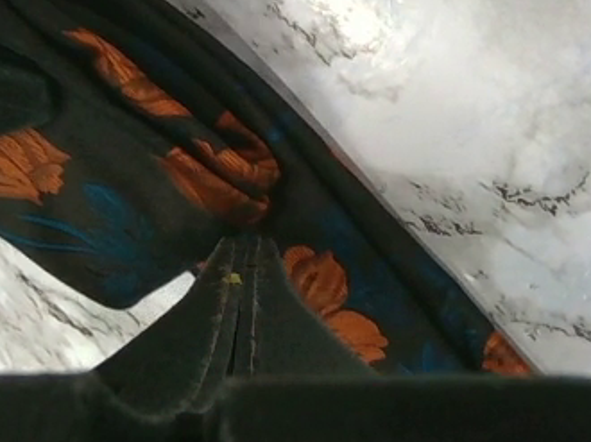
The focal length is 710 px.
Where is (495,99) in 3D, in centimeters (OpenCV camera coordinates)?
(4.1, -2.5, 14.5)

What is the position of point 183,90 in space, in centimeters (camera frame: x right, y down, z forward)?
(-2.3, -2.7, 14.3)

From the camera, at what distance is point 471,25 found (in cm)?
14.0

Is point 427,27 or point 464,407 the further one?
point 427,27

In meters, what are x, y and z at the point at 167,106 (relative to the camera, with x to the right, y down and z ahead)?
(-0.025, -0.022, 0.136)

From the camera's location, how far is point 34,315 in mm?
226

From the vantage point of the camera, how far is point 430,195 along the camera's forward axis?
16.0 cm

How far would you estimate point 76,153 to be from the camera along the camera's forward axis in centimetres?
13.6

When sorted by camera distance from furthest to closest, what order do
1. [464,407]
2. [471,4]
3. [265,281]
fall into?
[471,4]
[265,281]
[464,407]

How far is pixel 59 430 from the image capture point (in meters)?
0.04

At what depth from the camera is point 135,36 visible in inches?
5.43

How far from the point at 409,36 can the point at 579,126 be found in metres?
0.04

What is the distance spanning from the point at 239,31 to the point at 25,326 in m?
0.13

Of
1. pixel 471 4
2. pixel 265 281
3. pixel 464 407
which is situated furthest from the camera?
pixel 471 4

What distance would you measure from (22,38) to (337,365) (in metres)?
0.08

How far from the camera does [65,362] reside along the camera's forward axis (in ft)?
0.75

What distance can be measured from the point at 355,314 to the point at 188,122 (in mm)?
58

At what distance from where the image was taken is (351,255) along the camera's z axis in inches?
6.26

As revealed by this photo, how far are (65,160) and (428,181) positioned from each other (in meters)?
0.08

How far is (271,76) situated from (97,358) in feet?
0.38

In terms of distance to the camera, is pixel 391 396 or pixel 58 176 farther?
pixel 58 176

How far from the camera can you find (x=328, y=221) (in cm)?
15.7

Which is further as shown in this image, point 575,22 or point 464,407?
point 575,22
